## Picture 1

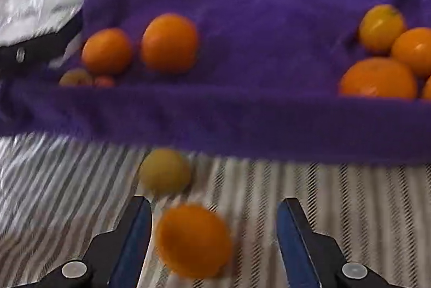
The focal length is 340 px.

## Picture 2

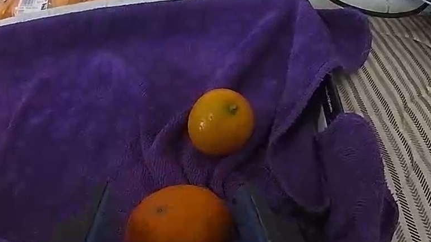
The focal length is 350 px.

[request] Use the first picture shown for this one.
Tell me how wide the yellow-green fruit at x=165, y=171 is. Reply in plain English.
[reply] 2.8 centimetres, roughly.
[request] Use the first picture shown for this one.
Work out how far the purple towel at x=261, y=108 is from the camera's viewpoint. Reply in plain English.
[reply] 15.9 centimetres, roughly.
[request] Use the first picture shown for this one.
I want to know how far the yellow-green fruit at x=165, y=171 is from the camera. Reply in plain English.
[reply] About 16.2 centimetres from the camera.
